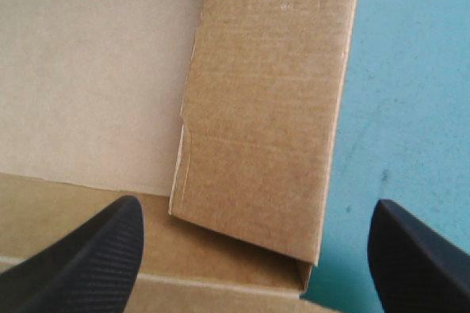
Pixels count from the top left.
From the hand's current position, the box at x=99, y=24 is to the left.
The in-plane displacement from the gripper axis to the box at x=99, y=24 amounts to 11.9 cm to the left and 3.7 cm up.
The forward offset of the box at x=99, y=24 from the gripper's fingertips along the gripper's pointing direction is 20.5 cm.
